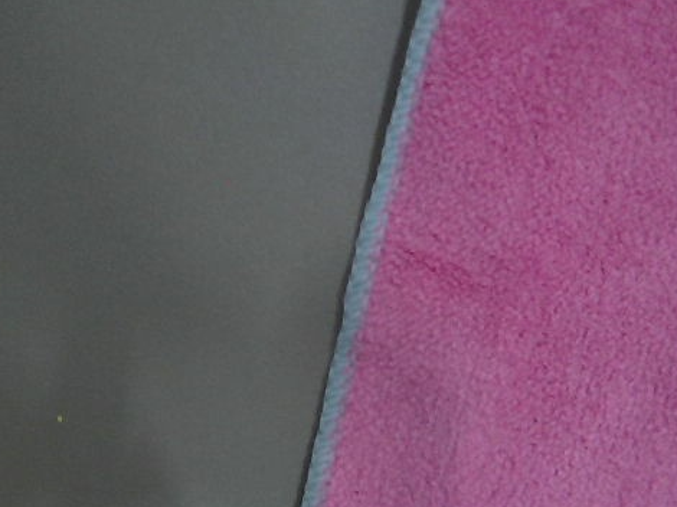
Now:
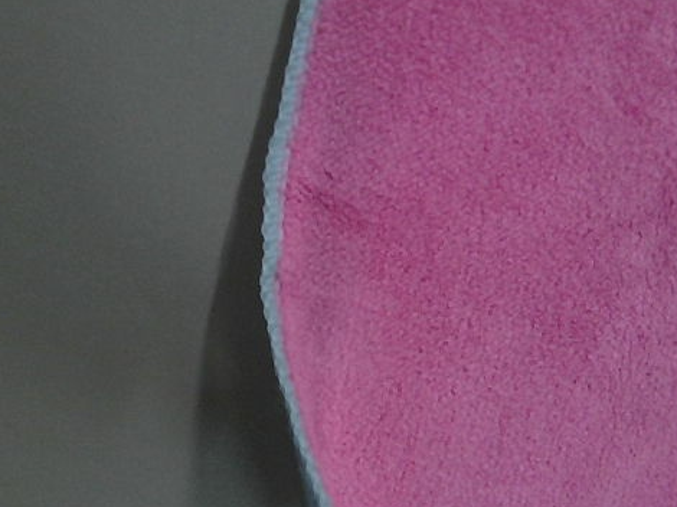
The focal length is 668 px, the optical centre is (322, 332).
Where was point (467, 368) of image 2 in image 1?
[585, 438]
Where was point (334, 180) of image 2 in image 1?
[442, 242]
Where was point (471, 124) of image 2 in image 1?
[591, 176]
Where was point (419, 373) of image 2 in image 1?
[534, 446]
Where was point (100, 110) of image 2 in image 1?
[198, 176]
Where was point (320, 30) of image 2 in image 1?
[427, 84]
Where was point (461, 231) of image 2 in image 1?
[580, 291]
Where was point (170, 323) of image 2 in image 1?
[270, 398]
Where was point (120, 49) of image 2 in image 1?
[219, 111]
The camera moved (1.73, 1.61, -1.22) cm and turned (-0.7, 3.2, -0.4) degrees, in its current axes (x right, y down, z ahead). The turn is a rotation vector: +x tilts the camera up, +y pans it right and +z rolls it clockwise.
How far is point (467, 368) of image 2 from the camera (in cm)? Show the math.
Match in image 1: (585, 438)
Lens distortion: small
With the camera's turn undone = (585, 438) rotated by (0.7, -3.2, 0.4) degrees = (542, 429)
Shift in x = 542 − 467 = 75 px
Pixels from centre = 542 − 322 = 220 px
Depth = (focal length × move right − pixels from centre × move ahead) ÷ shift = (668 × 1.73 − 220 × (-1.22)) ÷ 75 = (1155.64 − (-268.4)) ÷ 75 = 1424.04 ÷ 75 = 19.0 cm
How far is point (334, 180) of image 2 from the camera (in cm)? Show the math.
Match in image 1: (442, 242)
Lens distortion: small
With the camera's turn undone = (442, 242) rotated by (0.7, -3.2, 0.4) degrees = (405, 235)
Shift in x = 405 − 334 = 71 px
Pixels from centre = 405 − 322 = 83 px
Depth = (focal length × move right − pixels from centre × move ahead) ÷ shift = (668 × 1.73 − 83 × (-1.22)) ÷ 71 = (1155.64 − (-101.26)) ÷ 71 = 1256.9 ÷ 71 = 17.7 cm
